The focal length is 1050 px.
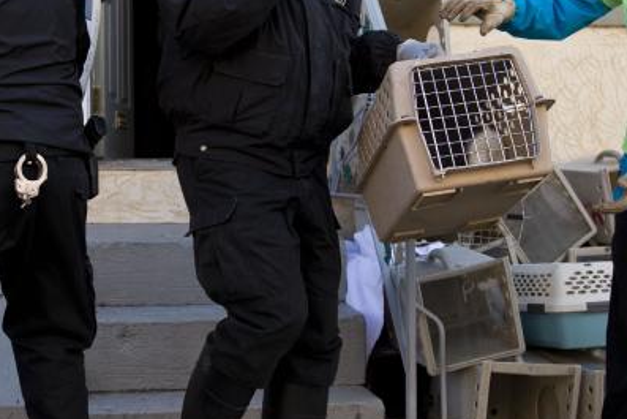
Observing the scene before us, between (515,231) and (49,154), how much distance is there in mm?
2509

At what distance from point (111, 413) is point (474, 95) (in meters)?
1.60

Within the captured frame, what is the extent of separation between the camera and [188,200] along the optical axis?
2967 millimetres

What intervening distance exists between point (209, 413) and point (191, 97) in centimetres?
89

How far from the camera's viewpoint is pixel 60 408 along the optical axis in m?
2.86

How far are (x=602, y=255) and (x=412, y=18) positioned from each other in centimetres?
129

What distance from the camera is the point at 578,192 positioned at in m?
4.77

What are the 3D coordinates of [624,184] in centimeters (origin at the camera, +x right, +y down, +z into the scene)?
(83, -7, 297)

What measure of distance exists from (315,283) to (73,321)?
701mm

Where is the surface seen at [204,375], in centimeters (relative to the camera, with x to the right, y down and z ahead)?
(-31, 47, 297)

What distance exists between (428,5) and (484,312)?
4.06 feet

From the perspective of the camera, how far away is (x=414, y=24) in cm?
444

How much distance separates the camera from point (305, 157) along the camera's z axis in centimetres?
296

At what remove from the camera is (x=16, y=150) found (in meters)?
2.65

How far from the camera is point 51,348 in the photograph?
285 centimetres

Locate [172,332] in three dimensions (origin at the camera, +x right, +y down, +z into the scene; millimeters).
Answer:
(-517, 450, 3832)

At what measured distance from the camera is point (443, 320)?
4258 mm

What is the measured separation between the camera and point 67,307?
286cm
